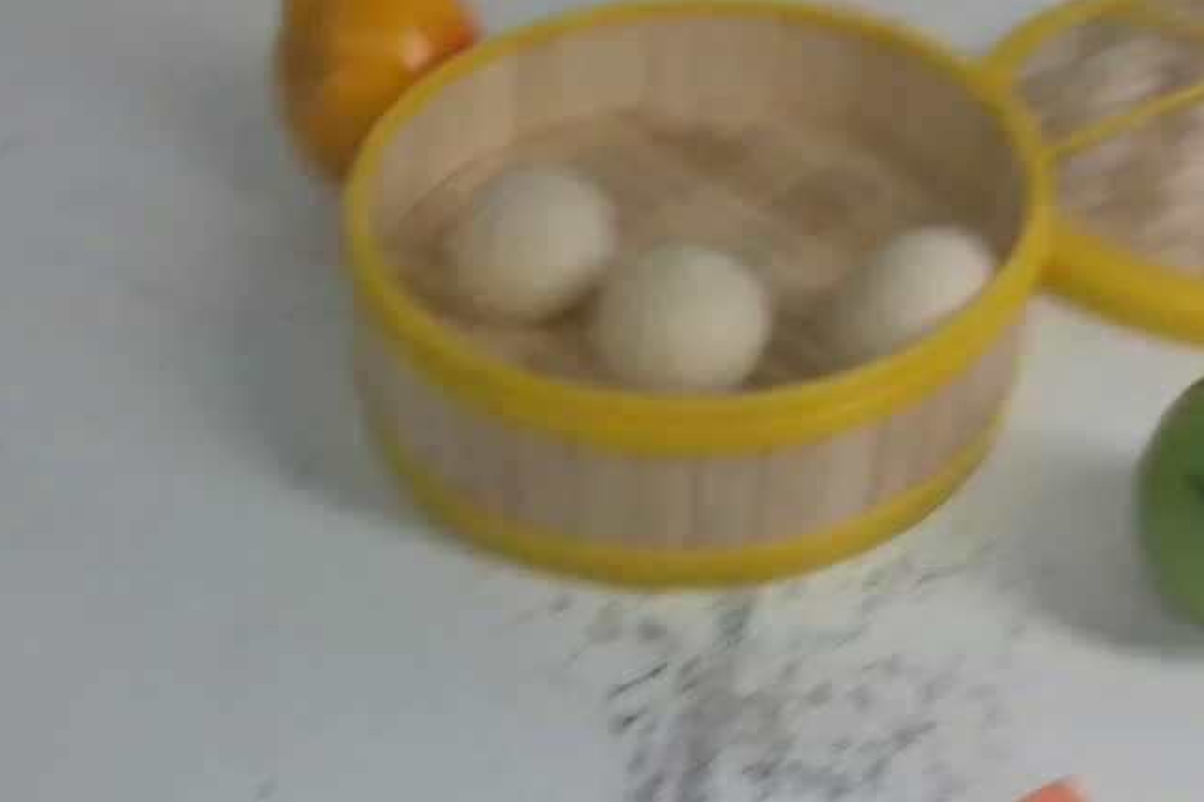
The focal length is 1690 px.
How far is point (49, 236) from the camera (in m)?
0.649
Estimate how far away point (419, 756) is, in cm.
46.9
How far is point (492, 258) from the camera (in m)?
0.535
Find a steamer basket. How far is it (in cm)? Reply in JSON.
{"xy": [784, 129], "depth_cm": 62.4}
